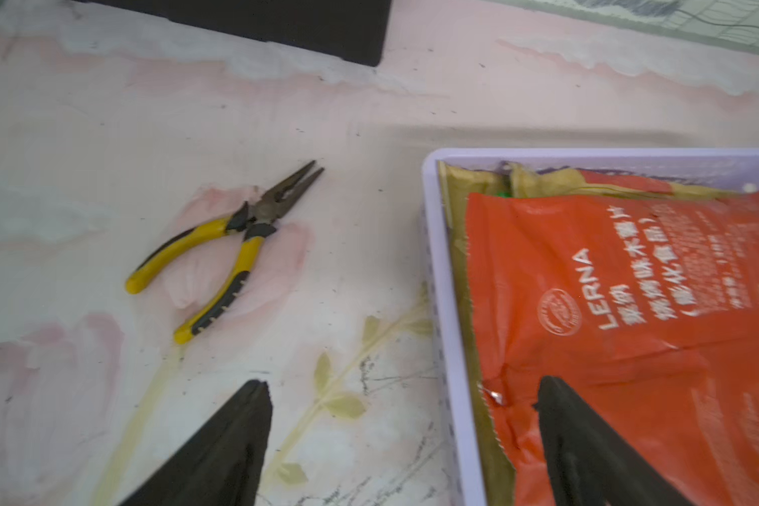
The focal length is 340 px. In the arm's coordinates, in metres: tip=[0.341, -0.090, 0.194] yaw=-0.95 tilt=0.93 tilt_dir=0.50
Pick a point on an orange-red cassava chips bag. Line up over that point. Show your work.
Orange-red cassava chips bag: at (672, 303)
Where the gripper would land: (366, 387)
Offset right in the image ≈ 0.181 m
Offset up in the image ≈ 0.044 m
Image right, in the arm's axes = (cos(yaw), sin(yaw)) = (cos(-0.95), sin(-0.95)) = (0.582, -0.813)
Image up, in the arm's axes = (-sin(yaw), cos(yaw)) = (0.813, 0.582)
Move = offset right × image right + offset up × image up = 0.181 × (0.582, -0.813) + 0.044 × (0.813, 0.582) = (0.141, -0.122) m
Goal = tip + move = (0.341, -0.090) + (0.141, -0.122) = (0.482, -0.212) m
Length of the move = √(0.141² + (-0.122)²) = 0.186 m
Lined up before the move (within 0.02 m)? 0.186 ≥ 0.02, so no
